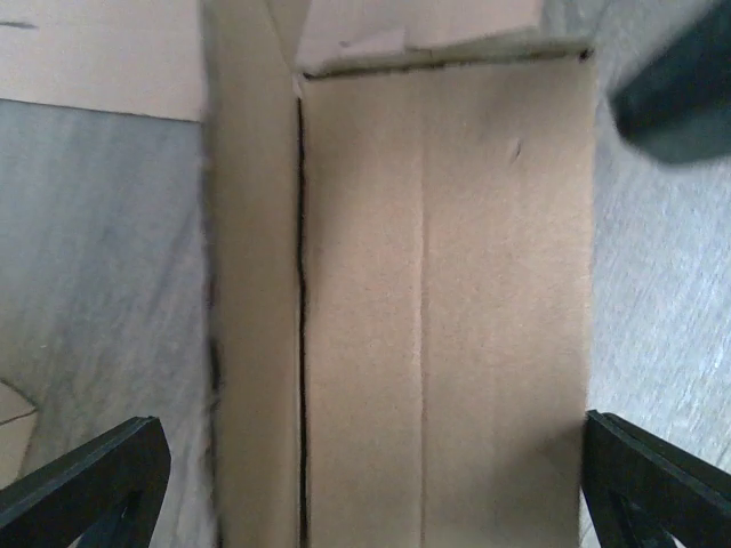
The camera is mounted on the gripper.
> State the distance between the gripper fingertips and the box @ (x=400, y=188).
[1] 11.6 cm [2] 5.3 cm [3] 55.5 cm [4] 25.4 cm
[2] 5.3 cm
